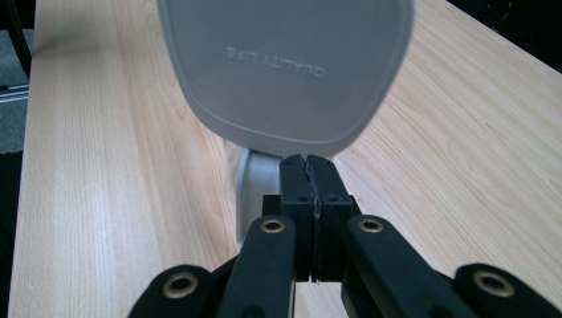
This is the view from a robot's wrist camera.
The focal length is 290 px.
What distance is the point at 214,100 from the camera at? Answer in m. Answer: 0.115 m or so.
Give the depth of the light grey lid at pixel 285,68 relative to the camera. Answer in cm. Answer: It's about 10.1 cm away.
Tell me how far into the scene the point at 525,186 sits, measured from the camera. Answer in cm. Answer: Its depth is about 25.1 cm.
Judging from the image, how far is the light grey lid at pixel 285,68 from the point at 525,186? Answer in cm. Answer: approx 26.7 cm
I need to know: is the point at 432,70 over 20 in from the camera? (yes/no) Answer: No
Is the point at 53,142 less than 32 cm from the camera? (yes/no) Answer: Yes
